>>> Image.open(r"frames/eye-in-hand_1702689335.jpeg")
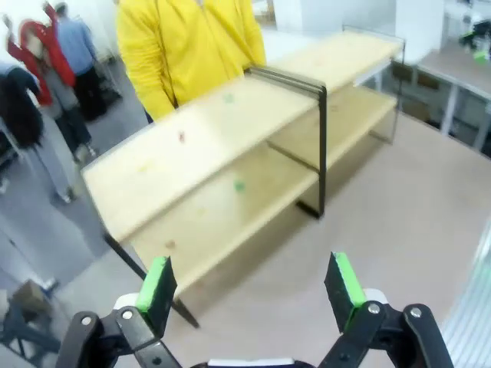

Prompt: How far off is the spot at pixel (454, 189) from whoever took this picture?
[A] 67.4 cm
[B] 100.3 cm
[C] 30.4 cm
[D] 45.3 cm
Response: A

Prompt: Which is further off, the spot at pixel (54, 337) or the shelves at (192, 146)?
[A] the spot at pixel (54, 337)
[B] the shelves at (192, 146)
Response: A

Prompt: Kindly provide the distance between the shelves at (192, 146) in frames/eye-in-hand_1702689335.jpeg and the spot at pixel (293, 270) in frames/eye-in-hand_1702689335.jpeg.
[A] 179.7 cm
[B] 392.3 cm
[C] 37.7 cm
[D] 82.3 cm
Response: C

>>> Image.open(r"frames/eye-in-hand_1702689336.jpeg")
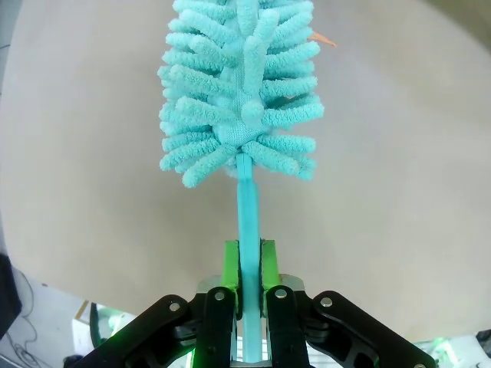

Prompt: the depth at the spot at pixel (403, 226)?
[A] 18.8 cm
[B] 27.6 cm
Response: B

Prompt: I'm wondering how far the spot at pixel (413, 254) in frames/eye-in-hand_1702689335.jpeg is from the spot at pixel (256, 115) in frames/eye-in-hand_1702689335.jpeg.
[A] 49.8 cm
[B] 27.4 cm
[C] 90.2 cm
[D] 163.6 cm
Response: A

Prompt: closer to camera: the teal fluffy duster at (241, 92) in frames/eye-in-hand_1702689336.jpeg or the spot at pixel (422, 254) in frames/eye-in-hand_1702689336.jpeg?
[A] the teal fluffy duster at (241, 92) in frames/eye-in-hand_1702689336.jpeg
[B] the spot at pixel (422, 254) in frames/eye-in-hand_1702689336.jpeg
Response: A

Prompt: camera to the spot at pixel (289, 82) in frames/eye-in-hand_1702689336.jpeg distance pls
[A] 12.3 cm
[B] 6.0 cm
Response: A

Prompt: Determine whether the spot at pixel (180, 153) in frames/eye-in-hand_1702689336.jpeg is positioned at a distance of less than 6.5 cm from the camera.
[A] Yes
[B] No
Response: B

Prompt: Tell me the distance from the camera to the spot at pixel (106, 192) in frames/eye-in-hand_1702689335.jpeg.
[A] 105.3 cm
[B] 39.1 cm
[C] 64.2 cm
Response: B

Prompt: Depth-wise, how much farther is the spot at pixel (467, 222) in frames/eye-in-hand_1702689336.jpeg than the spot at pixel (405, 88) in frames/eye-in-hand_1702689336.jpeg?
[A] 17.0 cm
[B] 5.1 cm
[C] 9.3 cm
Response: B

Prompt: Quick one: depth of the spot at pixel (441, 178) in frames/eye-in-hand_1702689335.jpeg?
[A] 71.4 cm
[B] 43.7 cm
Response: A

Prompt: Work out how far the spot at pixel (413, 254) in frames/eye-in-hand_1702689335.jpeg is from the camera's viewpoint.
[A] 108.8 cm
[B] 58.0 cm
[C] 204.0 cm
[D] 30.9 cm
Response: B

